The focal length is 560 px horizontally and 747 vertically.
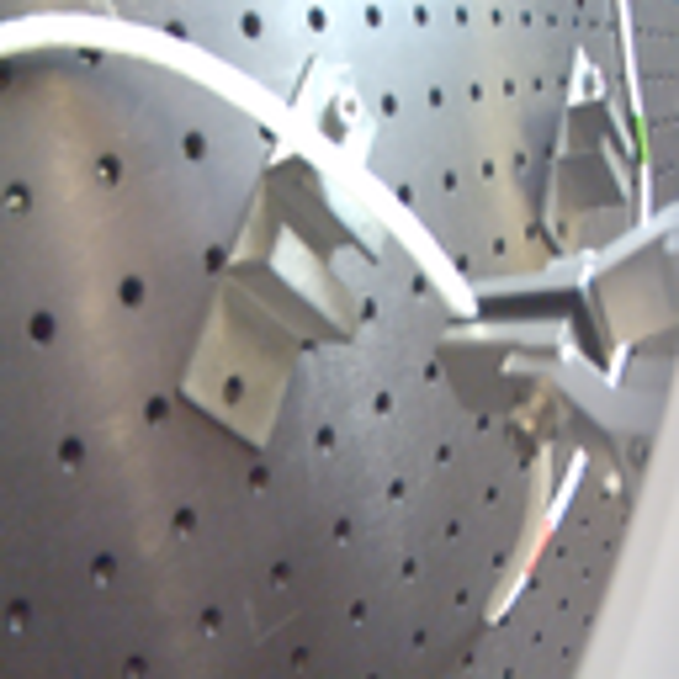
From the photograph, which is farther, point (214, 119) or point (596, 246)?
point (596, 246)

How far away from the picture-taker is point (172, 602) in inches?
5.54

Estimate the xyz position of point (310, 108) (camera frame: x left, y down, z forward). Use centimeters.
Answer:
(1.0, -5.2, 16.0)

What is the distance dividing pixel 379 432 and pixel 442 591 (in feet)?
0.20

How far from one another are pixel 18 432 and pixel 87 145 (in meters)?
0.06

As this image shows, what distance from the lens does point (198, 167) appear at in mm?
144

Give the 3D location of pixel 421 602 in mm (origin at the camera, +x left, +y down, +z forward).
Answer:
(-29, 72, 198)

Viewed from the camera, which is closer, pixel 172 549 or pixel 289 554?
pixel 172 549

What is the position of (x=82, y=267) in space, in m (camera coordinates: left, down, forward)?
(0.064, -0.014, 0.125)

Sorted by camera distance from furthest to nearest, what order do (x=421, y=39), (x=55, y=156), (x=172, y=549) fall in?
(x=421, y=39) > (x=172, y=549) > (x=55, y=156)

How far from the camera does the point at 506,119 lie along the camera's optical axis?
223 millimetres

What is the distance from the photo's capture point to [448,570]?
0.21 metres

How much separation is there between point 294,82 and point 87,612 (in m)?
0.13

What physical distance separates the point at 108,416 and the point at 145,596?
0.04 meters

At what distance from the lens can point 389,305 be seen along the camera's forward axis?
7.29 inches

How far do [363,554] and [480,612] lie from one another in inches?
2.84

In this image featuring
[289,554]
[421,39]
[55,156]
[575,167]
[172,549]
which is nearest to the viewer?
[55,156]

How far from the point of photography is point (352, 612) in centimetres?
18.5

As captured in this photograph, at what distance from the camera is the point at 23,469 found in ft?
0.39

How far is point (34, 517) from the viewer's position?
119 mm

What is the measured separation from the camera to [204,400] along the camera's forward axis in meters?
0.14

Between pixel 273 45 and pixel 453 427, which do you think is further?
pixel 453 427

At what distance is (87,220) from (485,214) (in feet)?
0.49
